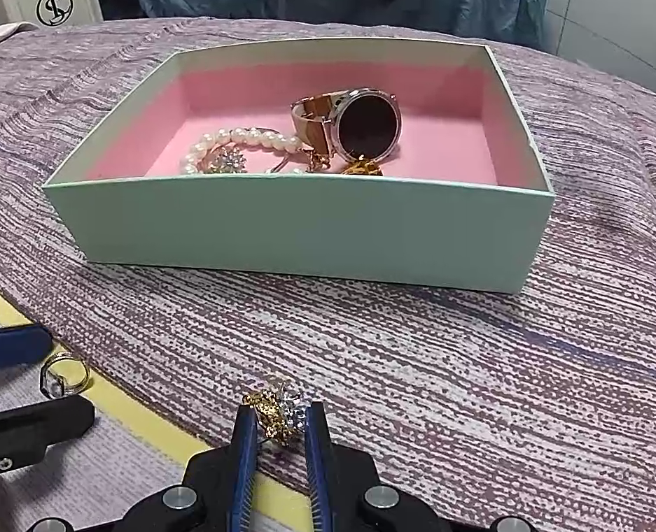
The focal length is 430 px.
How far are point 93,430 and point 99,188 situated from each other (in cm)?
9.3

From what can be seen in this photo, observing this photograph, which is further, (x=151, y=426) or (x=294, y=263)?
(x=294, y=263)

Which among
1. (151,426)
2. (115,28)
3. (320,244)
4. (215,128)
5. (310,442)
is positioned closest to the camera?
(310,442)

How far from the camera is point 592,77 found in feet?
0.991

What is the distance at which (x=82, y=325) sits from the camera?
161mm

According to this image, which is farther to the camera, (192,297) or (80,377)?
(192,297)

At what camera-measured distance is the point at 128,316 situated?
16.3 centimetres

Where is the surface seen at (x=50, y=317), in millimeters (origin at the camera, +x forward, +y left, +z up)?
(166, 126, -21)

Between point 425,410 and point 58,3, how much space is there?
1590 mm

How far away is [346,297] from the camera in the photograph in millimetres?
164

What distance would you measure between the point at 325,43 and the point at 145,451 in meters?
0.235

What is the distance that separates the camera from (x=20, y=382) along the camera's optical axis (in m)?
0.141

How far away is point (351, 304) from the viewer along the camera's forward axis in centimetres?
16.1

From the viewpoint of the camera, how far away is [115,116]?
0.651 feet

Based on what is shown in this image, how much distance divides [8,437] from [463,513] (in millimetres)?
142

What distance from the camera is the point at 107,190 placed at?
0.151m

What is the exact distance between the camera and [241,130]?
0.240 m

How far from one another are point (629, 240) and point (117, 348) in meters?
0.236

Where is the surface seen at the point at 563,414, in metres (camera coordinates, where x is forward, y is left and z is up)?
(0.124, -0.082, -0.048)

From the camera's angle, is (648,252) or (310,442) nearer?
(310,442)

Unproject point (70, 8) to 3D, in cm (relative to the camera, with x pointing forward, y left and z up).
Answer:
(107.6, 83.6, 91.6)

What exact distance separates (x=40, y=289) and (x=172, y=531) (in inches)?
6.53

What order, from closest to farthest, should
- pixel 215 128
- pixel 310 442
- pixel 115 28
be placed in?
pixel 310 442 < pixel 215 128 < pixel 115 28
